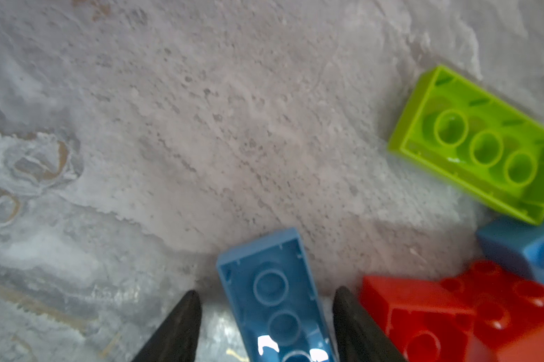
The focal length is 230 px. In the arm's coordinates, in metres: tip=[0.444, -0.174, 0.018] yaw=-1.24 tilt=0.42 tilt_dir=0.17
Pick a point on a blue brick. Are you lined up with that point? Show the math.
Blue brick: pixel (263, 269)
Going straight down, the gripper lands at: (264, 304)
Gap right in the image ≈ -0.001 m
Gap up in the image ≈ 0.017 m
Image right, in the arm's axes = (cos(yaw), sin(yaw)) = (cos(-1.24), sin(-1.24)) = (0.325, -0.946)
Image up, in the arm's axes = (-sin(yaw), cos(yaw)) = (0.946, 0.325)
Move = gap right * image right + gap up * image up = -0.001 * (0.325, -0.946) + 0.017 * (0.946, 0.325) = (0.016, 0.006) m
Goal = tip + move = (0.444, -0.174) + (0.016, 0.006) = (0.460, -0.168) m
Distance to move = sqrt(0.016^2 + 0.006^2) = 0.017 m
Lined up (within 0.02 m)? 0.017 < 0.02, so yes
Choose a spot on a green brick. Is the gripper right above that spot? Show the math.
Green brick: pixel (460, 131)
Going straight down, the gripper lands at: (264, 304)
Gap right in the image ≈ 0.074 m
Gap up in the image ≈ 0.064 m
Image right, in the arm's axes = (cos(yaw), sin(yaw)) = (cos(-1.24), sin(-1.24)) = (0.325, -0.946)
Image up, in the arm's axes = (-sin(yaw), cos(yaw)) = (0.946, 0.325)
Move = gap right * image right + gap up * image up = 0.074 * (0.325, -0.946) + 0.064 * (0.946, 0.325) = (0.085, -0.049) m
Goal = tip + move = (0.444, -0.174) + (0.085, -0.049) = (0.529, -0.223) m
Distance to move = sqrt(0.085^2 + (-0.049)^2) = 0.098 m
Lined up (within 0.02 m)? 0.098 >= 0.02, so no
